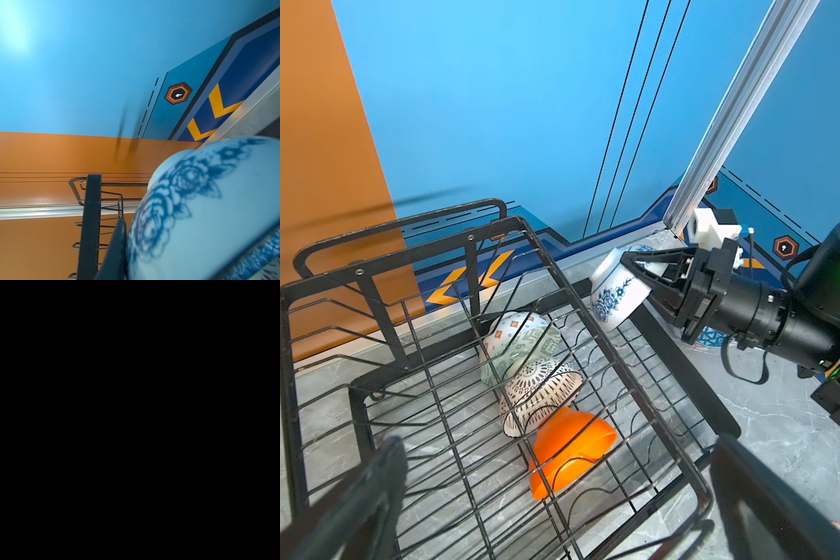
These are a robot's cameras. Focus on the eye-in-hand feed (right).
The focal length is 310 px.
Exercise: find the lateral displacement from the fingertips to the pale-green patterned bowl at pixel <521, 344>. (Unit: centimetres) left: 4.5
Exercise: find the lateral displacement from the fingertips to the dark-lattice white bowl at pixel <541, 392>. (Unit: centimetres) left: 2.0
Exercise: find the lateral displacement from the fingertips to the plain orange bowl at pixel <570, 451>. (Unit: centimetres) right: 1.3
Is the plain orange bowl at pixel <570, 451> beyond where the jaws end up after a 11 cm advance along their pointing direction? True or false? true
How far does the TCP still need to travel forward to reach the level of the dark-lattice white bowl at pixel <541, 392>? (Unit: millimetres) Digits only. 210
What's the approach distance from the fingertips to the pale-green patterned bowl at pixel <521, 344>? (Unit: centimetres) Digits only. 24.6
